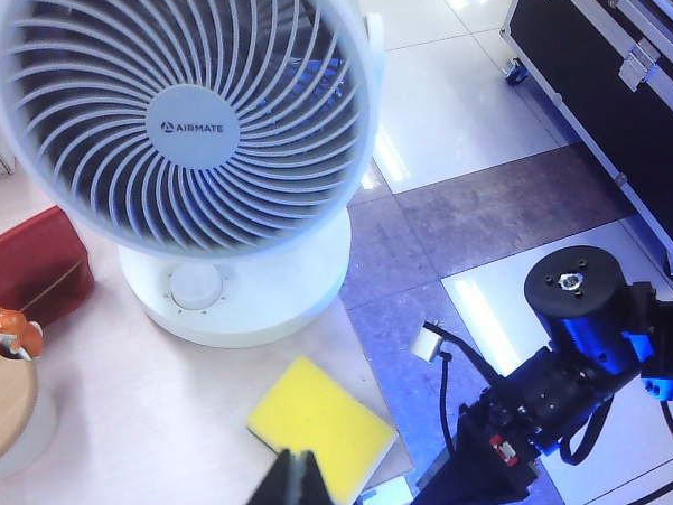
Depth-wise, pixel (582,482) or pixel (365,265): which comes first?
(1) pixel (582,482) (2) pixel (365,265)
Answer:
(1)
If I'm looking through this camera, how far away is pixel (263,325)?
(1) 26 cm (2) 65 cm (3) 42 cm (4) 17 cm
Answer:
(3)
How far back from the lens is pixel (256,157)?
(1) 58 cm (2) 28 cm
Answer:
(2)
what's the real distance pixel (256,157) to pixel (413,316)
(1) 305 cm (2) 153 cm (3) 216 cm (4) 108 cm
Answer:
(4)
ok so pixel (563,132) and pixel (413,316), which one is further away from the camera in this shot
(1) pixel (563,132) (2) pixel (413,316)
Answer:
(1)
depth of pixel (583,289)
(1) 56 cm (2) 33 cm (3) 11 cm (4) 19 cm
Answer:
(2)
